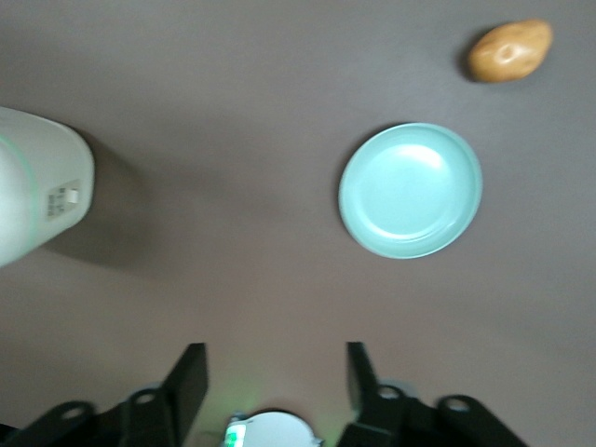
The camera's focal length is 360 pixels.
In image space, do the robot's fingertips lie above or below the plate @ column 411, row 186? below
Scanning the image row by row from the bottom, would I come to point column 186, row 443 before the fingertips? yes
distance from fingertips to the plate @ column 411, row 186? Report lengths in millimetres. 415
